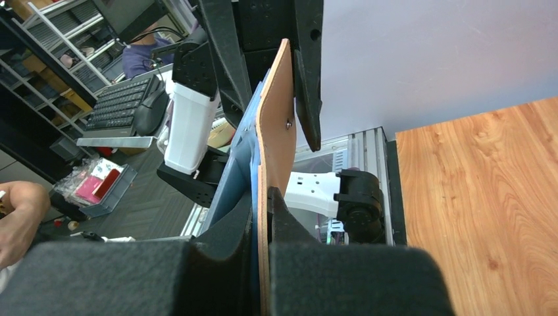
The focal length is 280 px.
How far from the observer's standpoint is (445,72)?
0.605m

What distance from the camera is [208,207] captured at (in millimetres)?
510

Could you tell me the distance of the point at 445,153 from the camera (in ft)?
1.937

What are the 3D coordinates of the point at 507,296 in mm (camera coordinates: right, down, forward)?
(314, 191, 382)

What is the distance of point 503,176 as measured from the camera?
49.8 centimetres

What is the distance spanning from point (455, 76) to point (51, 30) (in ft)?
14.284

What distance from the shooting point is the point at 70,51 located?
140.32 inches

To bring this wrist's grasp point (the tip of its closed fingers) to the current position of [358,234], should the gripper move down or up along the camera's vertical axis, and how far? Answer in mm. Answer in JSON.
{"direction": "down", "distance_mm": 116}

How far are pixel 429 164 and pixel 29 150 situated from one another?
4308 millimetres

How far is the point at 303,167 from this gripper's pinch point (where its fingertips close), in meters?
0.636

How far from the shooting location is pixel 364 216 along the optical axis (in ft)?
1.449

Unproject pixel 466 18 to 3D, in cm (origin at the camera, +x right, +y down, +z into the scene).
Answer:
(35.8, -25.9, 52.8)

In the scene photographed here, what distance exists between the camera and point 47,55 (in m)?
3.530

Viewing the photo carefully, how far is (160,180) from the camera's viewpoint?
310.3 centimetres

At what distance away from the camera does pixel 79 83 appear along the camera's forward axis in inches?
149.03

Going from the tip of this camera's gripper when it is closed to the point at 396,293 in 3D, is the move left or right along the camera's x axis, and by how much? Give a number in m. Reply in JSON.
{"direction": "right", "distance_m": 0.019}

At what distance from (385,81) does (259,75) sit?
529mm

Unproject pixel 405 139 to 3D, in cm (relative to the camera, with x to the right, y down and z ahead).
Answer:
(30.6, -4.1, 67.0)

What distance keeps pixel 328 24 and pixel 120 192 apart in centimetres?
342.6

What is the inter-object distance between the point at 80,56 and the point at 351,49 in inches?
161.39

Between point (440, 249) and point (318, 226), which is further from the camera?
point (318, 226)

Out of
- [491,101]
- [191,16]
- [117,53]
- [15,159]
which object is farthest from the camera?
[117,53]

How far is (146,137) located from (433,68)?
0.600 meters

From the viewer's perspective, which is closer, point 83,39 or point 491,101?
point 491,101

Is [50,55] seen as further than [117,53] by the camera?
No

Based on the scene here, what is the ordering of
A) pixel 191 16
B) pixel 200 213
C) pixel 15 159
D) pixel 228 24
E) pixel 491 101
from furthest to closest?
1. pixel 15 159
2. pixel 200 213
3. pixel 491 101
4. pixel 191 16
5. pixel 228 24

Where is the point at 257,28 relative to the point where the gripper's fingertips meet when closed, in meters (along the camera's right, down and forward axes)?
(-0.007, -0.110, 0.051)
